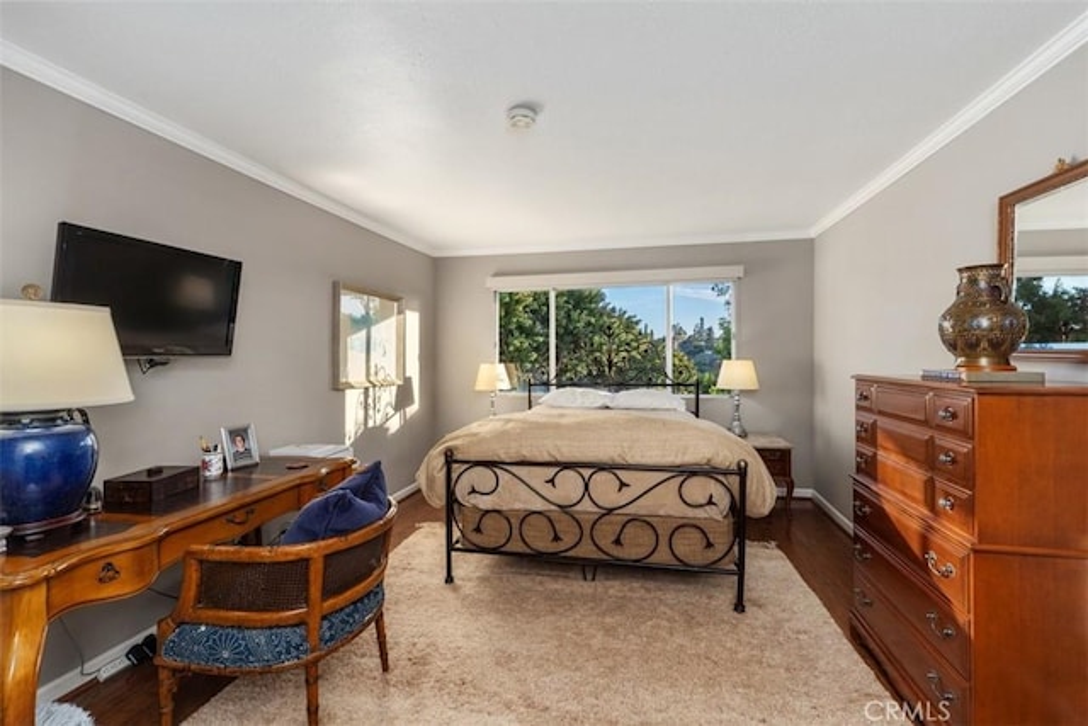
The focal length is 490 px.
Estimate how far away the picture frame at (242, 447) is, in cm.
264.8
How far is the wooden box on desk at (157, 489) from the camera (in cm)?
187.5
